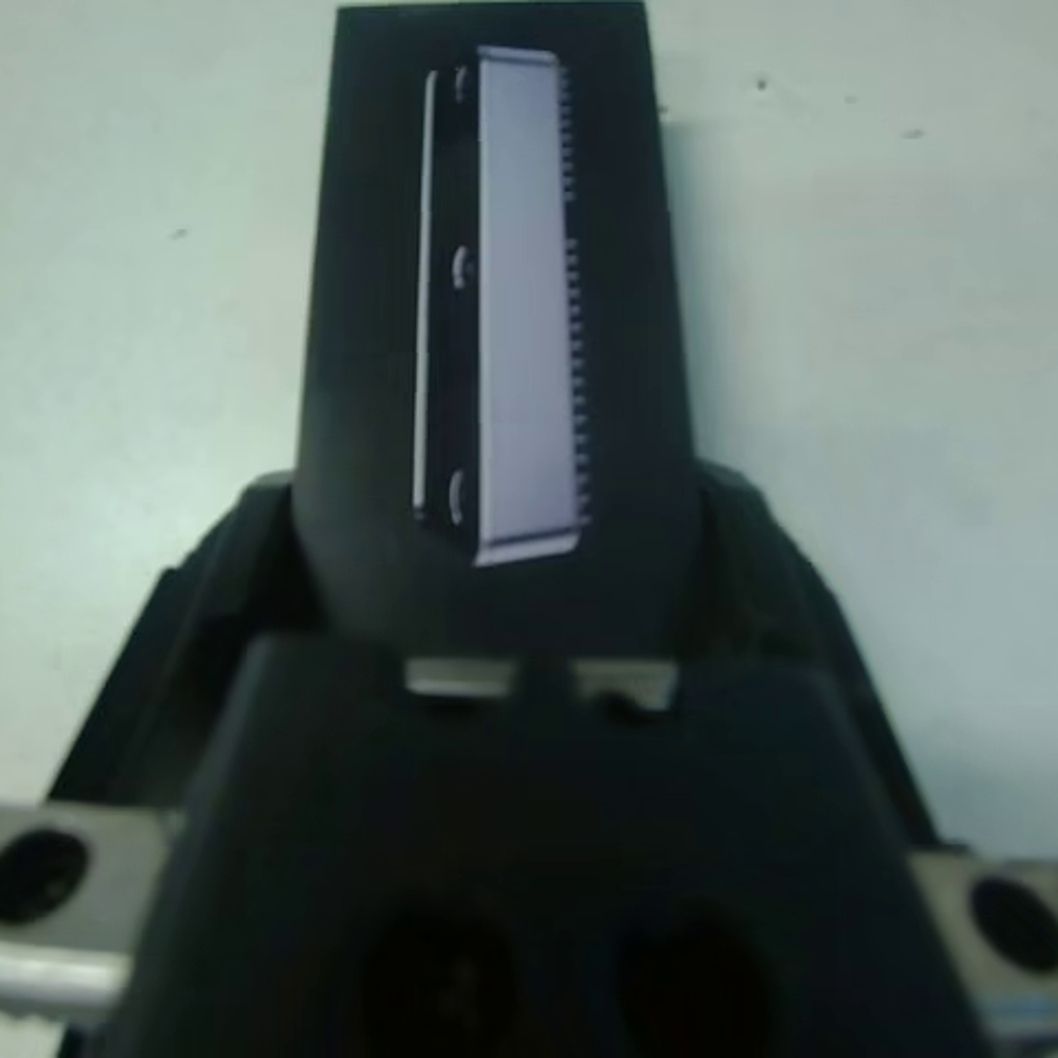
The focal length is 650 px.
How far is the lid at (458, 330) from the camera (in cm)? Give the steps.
Physical size ≈ 5.8 cm
Edges: (309, 330), (679, 330)
Size in pixels = 679 - 309 = 370 px
Depth = focal length * physical size / size in pixels = 650 * 5.8 / 370 = 10.2 cm
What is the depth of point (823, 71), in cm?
13.0
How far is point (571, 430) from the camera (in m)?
0.096
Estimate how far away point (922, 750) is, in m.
0.103
